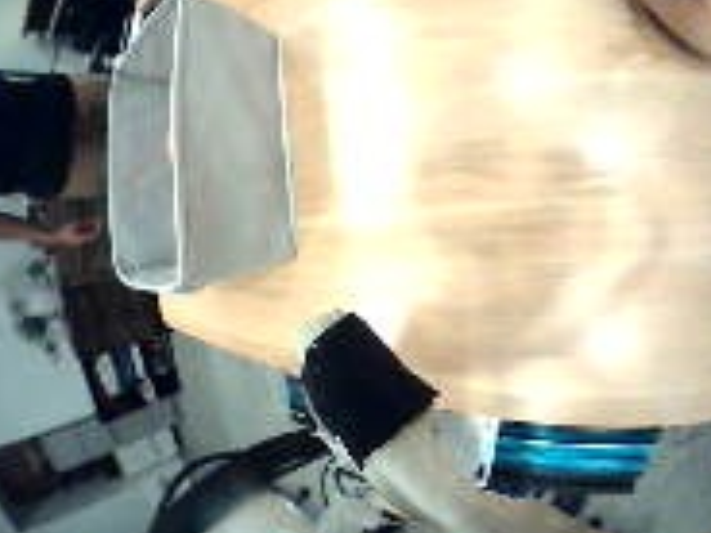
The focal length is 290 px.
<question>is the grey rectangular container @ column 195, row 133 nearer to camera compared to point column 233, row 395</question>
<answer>yes</answer>
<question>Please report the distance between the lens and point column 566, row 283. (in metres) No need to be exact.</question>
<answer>roughly 0.23 metres</answer>
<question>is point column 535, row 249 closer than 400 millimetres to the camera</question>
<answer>yes</answer>
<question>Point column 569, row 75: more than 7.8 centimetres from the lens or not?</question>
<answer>yes</answer>
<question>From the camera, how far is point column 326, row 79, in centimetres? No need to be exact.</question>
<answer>roughly 30 centimetres</answer>
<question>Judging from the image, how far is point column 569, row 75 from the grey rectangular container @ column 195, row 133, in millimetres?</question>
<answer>roughly 346 millimetres</answer>
